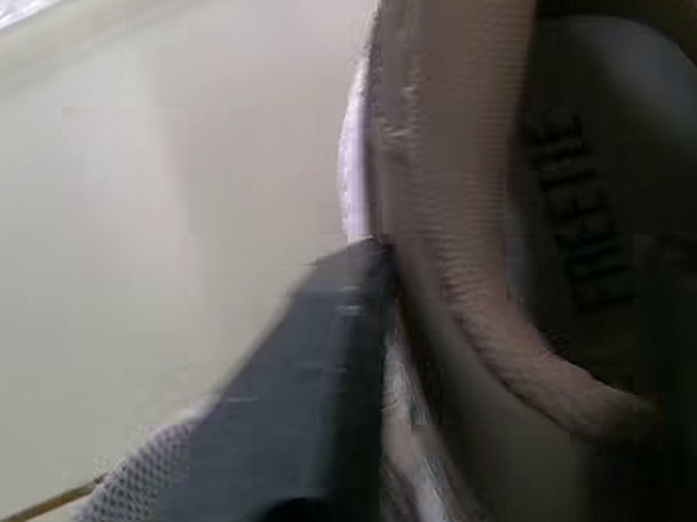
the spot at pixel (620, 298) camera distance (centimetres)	10.3
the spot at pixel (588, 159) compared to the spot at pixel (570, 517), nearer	spot at pixel (570, 517)
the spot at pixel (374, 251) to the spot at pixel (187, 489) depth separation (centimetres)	2.8
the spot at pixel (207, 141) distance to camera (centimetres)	17.9
